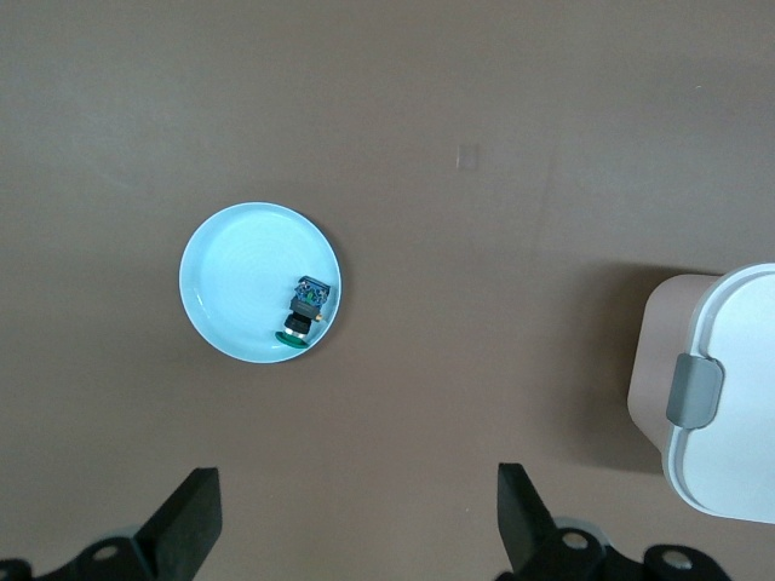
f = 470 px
The real-world distance between the small green-capped switch at x=305, y=317 and the light blue plate at x=244, y=279 is approximately 8.8cm.
The width of the light blue plate is 18.5cm.
